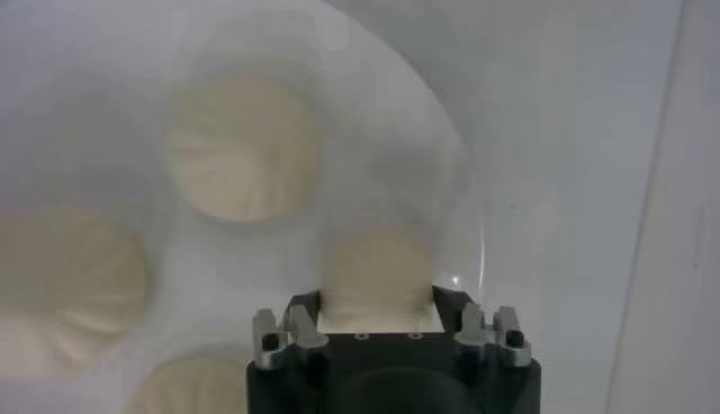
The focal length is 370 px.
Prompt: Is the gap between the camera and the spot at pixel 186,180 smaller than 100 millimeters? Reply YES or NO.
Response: NO

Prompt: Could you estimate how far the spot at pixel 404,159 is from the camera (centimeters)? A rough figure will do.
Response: Its depth is about 26 centimeters.

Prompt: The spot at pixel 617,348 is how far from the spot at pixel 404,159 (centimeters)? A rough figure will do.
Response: I get 27 centimeters.

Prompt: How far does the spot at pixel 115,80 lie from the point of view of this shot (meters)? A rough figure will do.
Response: 0.18 meters, roughly.

